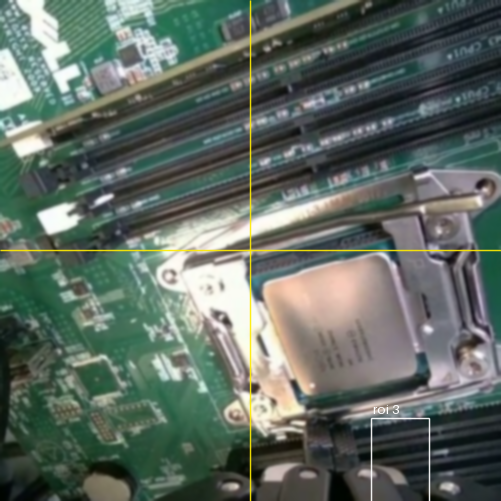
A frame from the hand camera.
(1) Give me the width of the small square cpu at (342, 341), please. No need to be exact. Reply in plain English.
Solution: Maybe 0.04 m.
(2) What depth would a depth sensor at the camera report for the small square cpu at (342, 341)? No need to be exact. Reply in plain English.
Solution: About 0.14 m from the camera.
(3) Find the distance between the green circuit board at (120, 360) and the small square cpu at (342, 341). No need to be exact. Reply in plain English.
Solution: Looks like 0.08 m.
